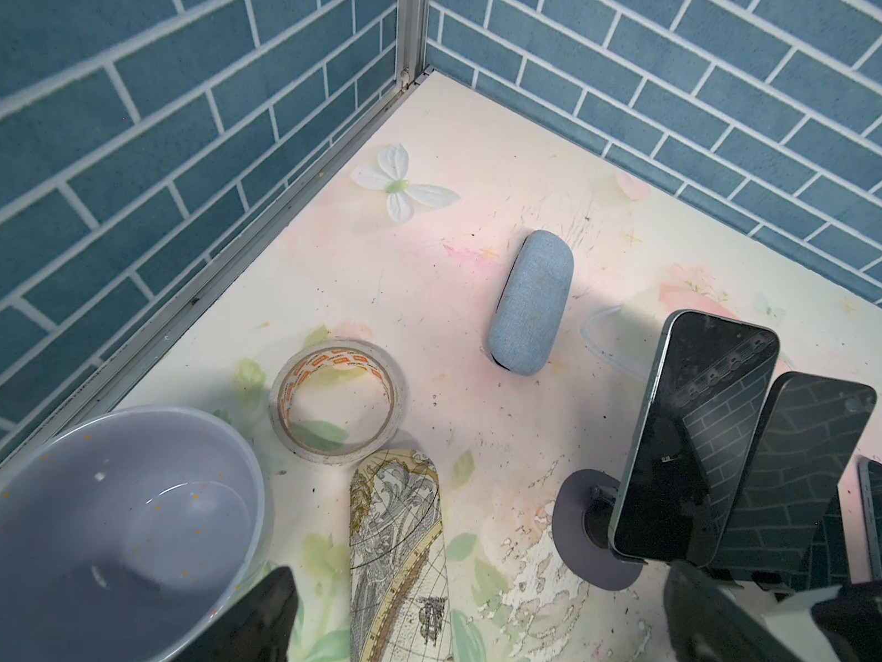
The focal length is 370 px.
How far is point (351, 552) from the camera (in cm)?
23.8
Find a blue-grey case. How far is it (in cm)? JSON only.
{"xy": [527, 318], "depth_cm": 33.8}
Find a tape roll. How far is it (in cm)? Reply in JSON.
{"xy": [342, 355], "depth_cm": 30.4}
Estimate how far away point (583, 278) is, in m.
0.422
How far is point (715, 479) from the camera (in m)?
0.231
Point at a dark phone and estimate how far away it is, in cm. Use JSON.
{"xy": [716, 357], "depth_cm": 22.0}
